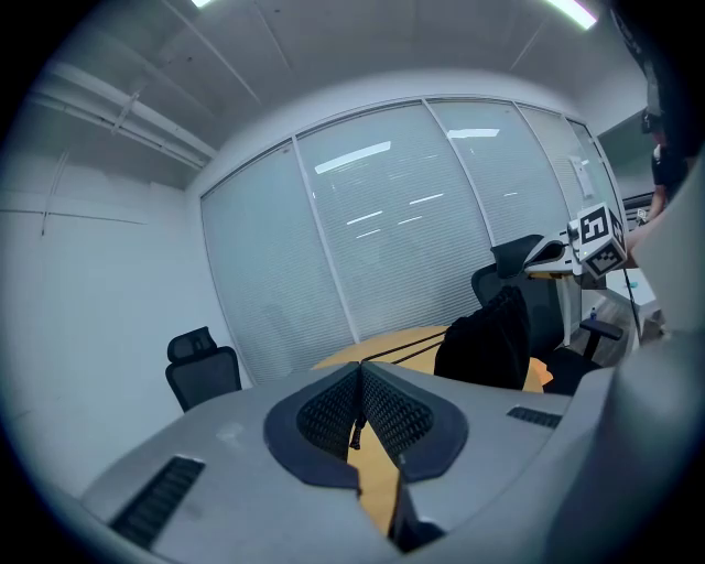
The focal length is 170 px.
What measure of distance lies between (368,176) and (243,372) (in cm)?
182.2

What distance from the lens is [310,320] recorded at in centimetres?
109.0

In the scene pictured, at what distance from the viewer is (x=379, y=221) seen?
3.232 ft

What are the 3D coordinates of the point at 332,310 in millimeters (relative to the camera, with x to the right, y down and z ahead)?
(-145, 191, 1067)

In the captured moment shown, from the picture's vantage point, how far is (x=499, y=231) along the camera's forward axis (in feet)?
2.83

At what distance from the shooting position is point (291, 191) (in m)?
1.04

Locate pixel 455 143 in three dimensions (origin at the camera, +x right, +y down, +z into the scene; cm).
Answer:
(70.1, -95.3, 84.8)

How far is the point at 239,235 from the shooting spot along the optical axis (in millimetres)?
1101

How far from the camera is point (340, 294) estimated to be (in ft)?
3.43

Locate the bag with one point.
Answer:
[485, 342]

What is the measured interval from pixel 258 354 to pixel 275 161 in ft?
4.99

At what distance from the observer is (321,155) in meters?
0.99

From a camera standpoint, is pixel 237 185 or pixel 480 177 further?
pixel 237 185

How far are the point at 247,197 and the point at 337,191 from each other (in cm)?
72.3

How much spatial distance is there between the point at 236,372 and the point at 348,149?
158.8 centimetres

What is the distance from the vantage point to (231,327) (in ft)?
3.85

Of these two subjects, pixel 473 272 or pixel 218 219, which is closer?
pixel 473 272
